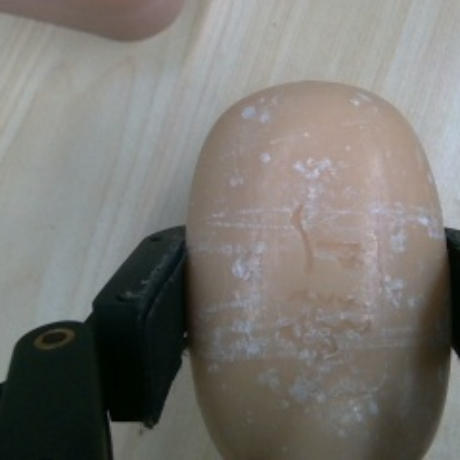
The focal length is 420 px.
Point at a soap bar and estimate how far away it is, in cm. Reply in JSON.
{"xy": [319, 321], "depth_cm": 7.1}
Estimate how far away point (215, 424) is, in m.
0.077
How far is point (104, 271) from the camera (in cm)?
13.8
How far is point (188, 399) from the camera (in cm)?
13.5
